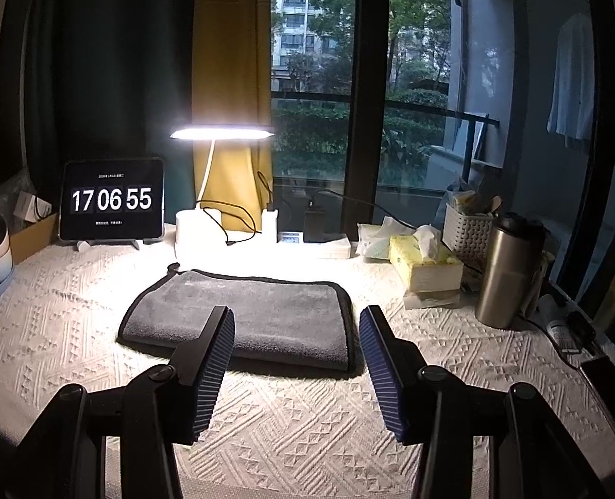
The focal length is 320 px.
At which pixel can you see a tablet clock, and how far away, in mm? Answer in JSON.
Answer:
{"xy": [112, 200], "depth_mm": 585}

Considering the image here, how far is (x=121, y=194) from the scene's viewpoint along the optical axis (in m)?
0.593

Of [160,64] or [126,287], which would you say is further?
[160,64]

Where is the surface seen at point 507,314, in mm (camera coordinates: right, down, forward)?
(299, 102, 403)

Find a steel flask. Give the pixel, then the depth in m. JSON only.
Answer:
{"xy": [507, 271], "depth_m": 0.381}

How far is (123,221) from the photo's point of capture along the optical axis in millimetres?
592

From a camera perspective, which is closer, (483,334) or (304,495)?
(304,495)

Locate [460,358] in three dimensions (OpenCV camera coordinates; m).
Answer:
(0.200, 0.145, 0.365)

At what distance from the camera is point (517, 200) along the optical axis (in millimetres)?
1973

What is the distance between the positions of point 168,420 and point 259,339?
307mm

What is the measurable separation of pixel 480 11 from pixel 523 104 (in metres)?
0.768

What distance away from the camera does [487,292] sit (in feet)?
1.377

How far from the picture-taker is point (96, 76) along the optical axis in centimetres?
52.4

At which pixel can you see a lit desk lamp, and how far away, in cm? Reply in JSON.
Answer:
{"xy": [221, 135], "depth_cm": 43.9}

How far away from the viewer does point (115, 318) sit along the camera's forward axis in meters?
0.391

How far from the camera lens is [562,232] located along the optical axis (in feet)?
5.072

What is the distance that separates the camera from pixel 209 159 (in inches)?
21.87

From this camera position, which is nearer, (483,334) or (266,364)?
(266,364)

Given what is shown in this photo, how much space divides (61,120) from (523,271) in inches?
39.03

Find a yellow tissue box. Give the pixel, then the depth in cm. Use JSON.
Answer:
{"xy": [425, 263], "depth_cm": 46.1}

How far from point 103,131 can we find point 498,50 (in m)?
2.510

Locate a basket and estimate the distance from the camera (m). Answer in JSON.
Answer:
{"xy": [468, 230], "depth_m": 0.559}
